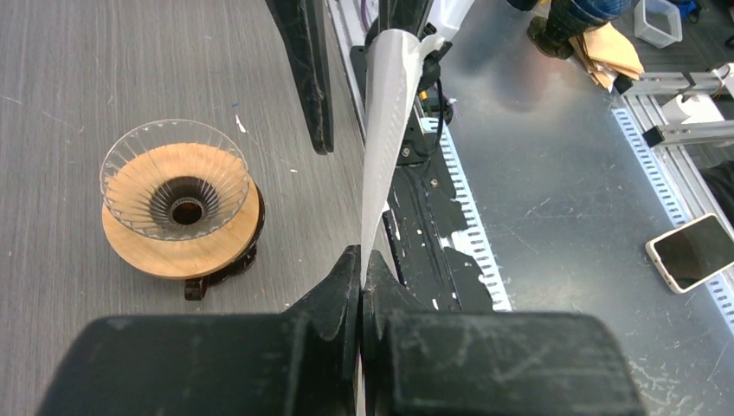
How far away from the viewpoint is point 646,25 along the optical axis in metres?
2.30

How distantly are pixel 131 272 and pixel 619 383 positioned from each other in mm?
423

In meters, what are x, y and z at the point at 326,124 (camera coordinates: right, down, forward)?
(-0.013, -0.028, 0.120)

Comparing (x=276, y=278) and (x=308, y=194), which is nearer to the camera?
(x=276, y=278)

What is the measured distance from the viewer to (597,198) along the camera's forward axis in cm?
56.3

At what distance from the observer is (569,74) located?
664mm

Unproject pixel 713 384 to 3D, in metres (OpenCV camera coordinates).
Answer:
(0.449, 0.225, 0.480)

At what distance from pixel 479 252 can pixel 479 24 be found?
1.395ft

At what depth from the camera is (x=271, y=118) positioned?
18.75 inches

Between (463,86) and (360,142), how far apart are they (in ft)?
0.69

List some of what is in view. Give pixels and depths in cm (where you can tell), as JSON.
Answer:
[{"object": "table", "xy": [69, 78], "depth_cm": 42.8}, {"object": "white filter", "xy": [381, 147]}, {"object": "dripper", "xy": [180, 195], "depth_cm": 31.4}, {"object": "phone", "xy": [695, 251], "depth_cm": 55.5}]

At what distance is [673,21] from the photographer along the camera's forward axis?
2.38 meters

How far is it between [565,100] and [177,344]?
2.388ft

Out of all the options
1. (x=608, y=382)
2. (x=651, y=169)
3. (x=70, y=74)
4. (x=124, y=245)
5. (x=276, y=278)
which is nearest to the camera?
(x=608, y=382)

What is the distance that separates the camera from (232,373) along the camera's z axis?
0.03 m

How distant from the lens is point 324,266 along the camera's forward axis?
0.42 meters

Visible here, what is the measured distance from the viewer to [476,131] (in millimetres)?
553

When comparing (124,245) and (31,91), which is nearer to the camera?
(124,245)
